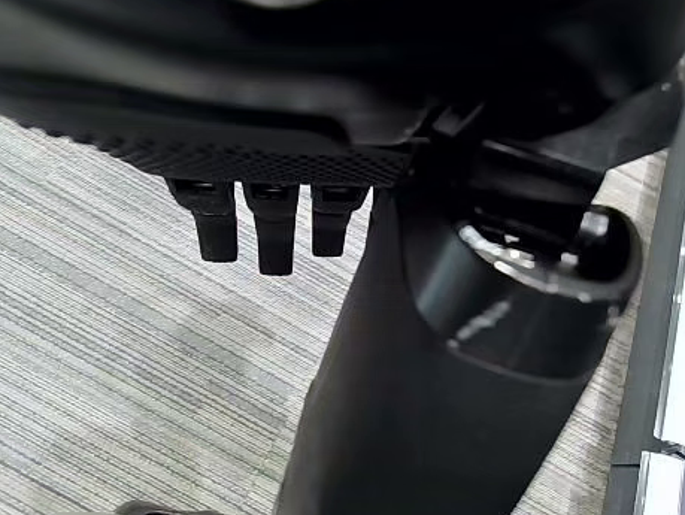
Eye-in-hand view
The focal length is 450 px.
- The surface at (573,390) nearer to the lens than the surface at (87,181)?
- yes
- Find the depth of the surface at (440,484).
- ~7.2 cm
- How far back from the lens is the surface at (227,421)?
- ~55.4 cm
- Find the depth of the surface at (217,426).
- ~54.9 cm
